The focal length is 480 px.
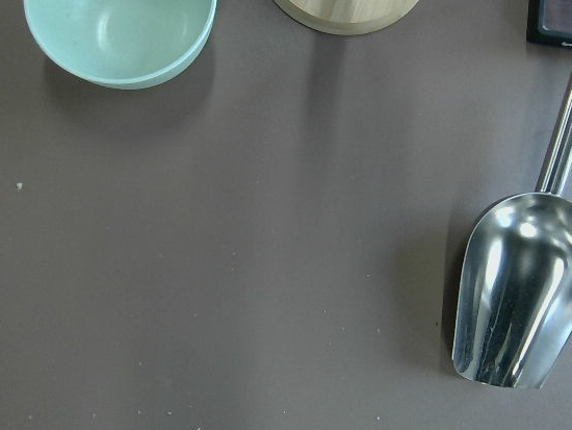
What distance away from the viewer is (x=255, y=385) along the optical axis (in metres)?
0.364

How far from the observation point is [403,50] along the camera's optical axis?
39.7 centimetres

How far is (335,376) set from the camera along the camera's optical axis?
1.202 ft

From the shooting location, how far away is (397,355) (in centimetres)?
36.9

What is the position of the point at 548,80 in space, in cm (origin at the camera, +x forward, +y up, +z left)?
(39.8, 11.2, -22.0)

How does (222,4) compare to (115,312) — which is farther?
(222,4)

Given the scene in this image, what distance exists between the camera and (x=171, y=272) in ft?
1.218

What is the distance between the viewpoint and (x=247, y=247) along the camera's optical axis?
375 mm

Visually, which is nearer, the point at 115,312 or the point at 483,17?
the point at 115,312

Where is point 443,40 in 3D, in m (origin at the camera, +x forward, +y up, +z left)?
(0.399, 0.147, -0.132)

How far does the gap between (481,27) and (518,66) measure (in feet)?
0.148

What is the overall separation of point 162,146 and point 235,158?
0.059 meters

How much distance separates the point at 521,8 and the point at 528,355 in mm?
285

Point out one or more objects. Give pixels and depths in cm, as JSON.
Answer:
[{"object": "metal scoop", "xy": [518, 291], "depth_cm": 35.5}]

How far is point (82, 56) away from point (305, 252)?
225mm

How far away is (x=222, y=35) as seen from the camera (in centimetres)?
39.4

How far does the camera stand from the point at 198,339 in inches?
14.42

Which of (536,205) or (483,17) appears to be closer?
(536,205)
